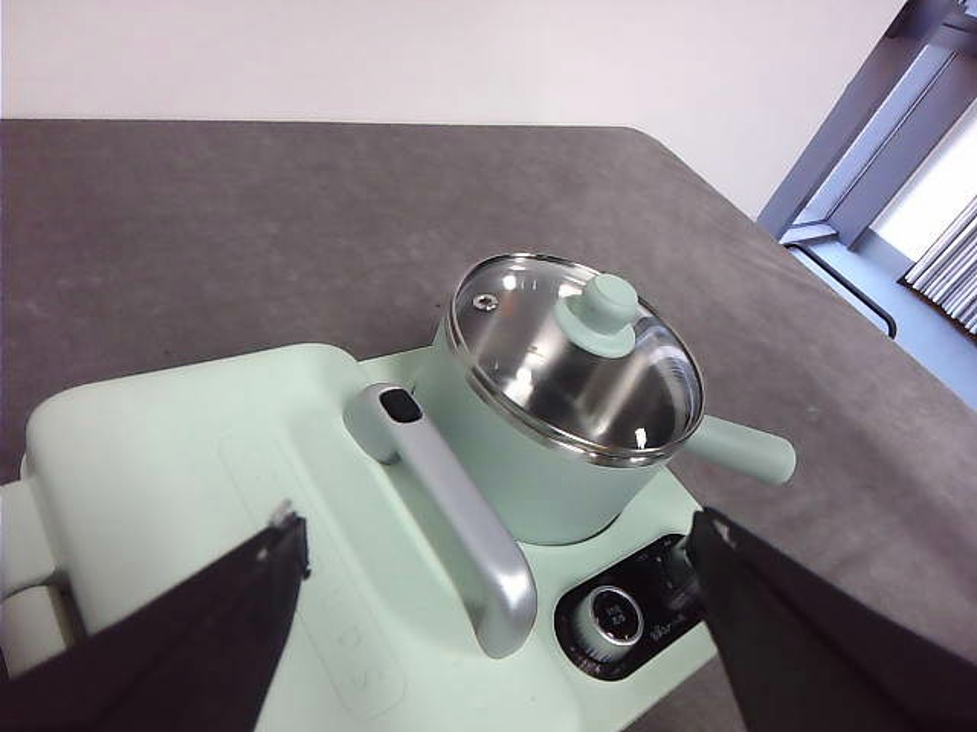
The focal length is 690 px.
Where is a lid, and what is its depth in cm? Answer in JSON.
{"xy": [571, 357], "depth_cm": 37.4}
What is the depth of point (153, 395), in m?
0.336
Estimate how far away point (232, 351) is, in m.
0.488
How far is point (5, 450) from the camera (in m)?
0.380
